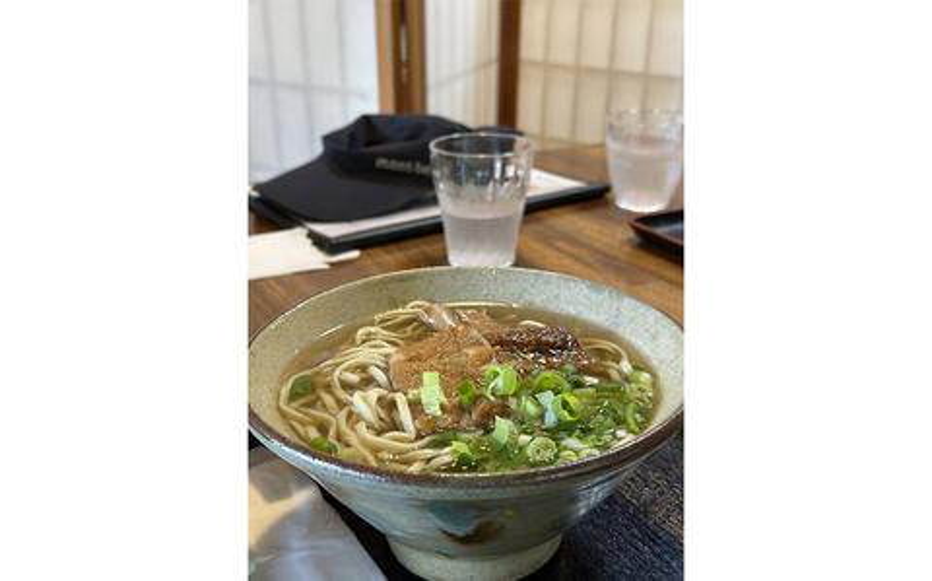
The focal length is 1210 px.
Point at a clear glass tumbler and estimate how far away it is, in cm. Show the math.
Location: (482, 195)
Opposite edges: (480, 265), (482, 133)
Apparent span = √((482 - 480)² + (265 - 133)²) = 132 px
Actual span ≈ 9.6 cm
Distance from the camera = focal length × actual span / apparent span = 1210 × 9.6 / 132 = 88.0 cm
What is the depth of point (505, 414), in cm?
61.3
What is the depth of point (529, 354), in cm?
66.1
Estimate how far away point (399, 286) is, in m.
0.69
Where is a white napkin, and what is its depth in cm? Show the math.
Location: (288, 253)
Opposite edges: (249, 253), (358, 253)
Apparent span = 358 - 249 = 109 px
Actual span ≈ 8.0 cm
Distance from the camera = focal length × actual span / apparent span = 1210 × 8.0 / 109 = 88.8 cm
